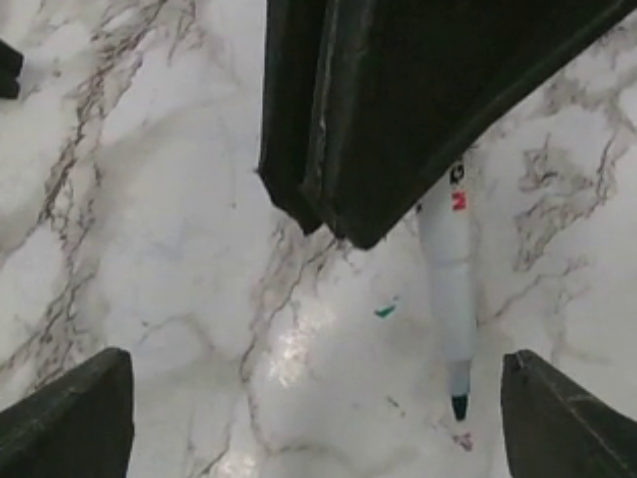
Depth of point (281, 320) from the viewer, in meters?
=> ~0.320 meters
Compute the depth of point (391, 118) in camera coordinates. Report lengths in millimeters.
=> ~113 millimeters
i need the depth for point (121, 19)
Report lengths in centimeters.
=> ~39.0 centimeters
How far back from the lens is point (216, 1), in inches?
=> ~15.7 inches
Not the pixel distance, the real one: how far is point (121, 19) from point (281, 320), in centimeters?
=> ~17.4 centimeters
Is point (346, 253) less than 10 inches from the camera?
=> No
